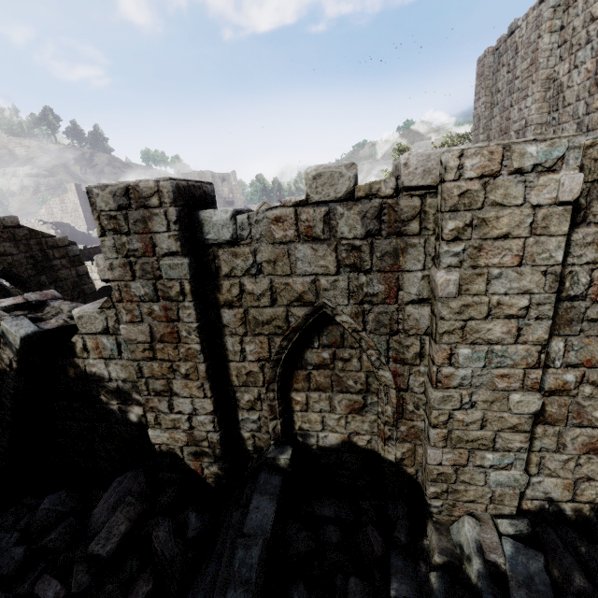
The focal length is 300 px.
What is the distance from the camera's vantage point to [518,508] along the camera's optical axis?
4.88 metres

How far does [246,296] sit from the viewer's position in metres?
4.56

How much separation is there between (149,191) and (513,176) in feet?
14.2

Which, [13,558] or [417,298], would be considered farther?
[13,558]

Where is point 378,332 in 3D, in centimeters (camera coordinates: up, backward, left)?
(-48, -437, -117)

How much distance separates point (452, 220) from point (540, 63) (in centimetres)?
1154

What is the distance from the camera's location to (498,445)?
4199 mm

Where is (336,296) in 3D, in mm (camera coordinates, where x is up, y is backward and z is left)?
(34, -4312, -546)

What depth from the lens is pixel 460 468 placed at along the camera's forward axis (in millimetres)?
4422

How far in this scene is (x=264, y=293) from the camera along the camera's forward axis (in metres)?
4.49

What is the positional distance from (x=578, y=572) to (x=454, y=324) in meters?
3.39

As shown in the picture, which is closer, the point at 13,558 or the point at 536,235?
the point at 536,235

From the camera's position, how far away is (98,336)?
17.2 ft

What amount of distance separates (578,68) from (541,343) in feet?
34.5

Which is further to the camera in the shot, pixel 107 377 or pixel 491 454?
pixel 107 377

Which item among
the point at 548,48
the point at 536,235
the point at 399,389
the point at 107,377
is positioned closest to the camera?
the point at 536,235

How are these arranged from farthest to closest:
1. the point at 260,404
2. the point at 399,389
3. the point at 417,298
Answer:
1. the point at 260,404
2. the point at 399,389
3. the point at 417,298

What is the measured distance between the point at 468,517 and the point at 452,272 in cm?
371

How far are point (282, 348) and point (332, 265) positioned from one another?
154cm

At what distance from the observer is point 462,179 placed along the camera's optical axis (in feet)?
10.8

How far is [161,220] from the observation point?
13.3 feet

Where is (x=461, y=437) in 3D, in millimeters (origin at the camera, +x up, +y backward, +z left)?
(-1980, -4266, -2313)

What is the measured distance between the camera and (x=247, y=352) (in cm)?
486
